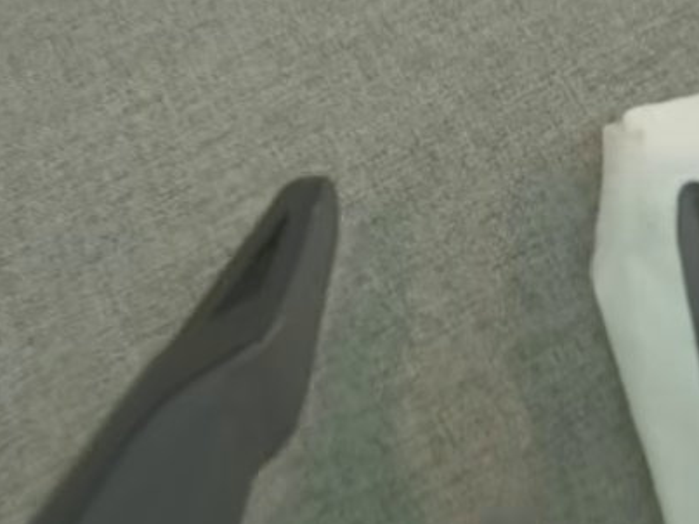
In this image, the depth of the point at (x=359, y=283) is roughly 0.134 m.
The distance from the camera to the point at (x=463, y=512) is 0.125 m.
Between the point at (x=130, y=250) and the point at (x=137, y=186), the distance is 0.011 m.
Of the point at (x=644, y=415) and the point at (x=130, y=250), the more distant from the viewpoint is the point at (x=130, y=250).
